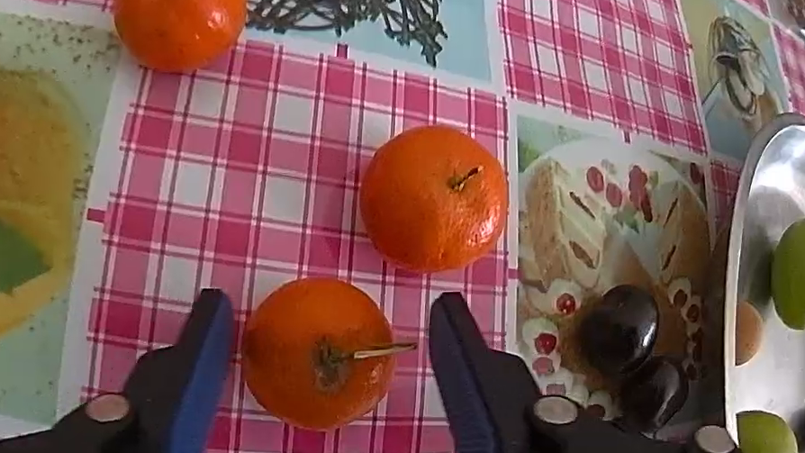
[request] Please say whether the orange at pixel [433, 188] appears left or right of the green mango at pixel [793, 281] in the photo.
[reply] left
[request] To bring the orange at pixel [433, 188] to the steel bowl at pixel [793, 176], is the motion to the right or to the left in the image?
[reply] right
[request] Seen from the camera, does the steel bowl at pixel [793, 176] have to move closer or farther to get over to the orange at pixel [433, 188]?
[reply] closer
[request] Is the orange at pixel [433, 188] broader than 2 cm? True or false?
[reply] True.
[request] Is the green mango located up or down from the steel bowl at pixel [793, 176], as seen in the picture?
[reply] down
